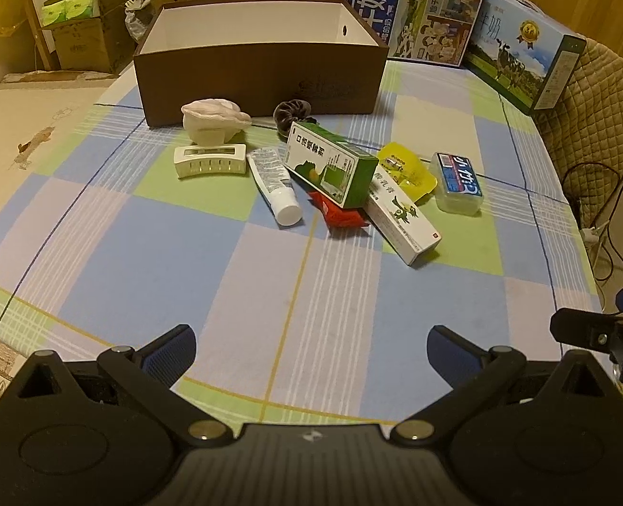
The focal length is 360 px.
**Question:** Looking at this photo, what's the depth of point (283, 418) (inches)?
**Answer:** 10.2

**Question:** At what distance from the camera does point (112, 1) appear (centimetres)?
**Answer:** 91.1

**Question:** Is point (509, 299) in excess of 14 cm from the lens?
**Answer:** yes

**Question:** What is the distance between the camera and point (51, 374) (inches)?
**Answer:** 2.8

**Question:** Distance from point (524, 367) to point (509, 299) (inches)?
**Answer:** 12.2

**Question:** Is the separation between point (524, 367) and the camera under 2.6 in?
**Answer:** no

